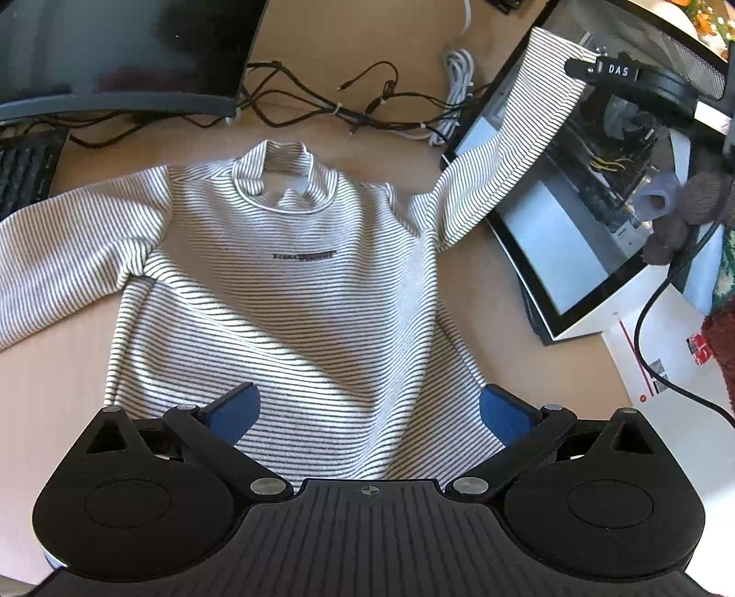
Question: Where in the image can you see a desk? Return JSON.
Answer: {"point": [349, 51]}

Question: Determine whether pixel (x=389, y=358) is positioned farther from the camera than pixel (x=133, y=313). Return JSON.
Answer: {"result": true}

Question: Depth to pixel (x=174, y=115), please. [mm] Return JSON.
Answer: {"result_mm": 322}

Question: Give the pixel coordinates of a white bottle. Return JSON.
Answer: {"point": null}

